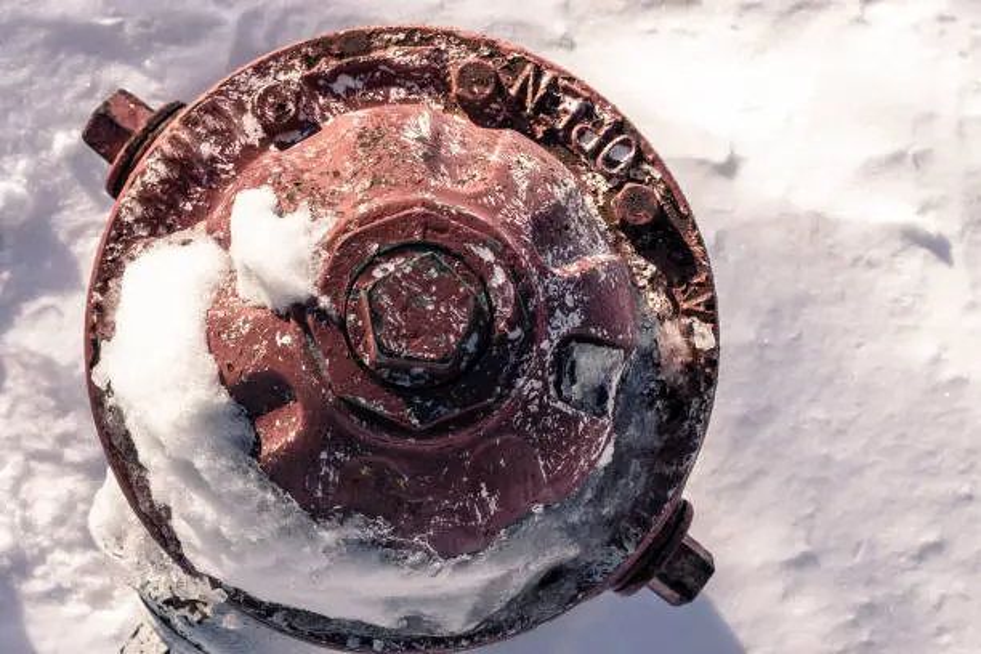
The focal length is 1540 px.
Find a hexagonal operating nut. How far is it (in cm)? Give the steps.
Pixel: (419, 318)
Opposite edges: (351, 340), (486, 297)
Span in the image = sqrt((486 - 351)^2 + (340 - 297)^2) = 142 px
Real span: about 5.2 cm
Distance = focal length * real span / span in the image = 1540 * 5.2 / 142 = 56.4 cm
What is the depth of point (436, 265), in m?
0.572
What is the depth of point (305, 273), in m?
0.586
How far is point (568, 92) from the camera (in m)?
0.726
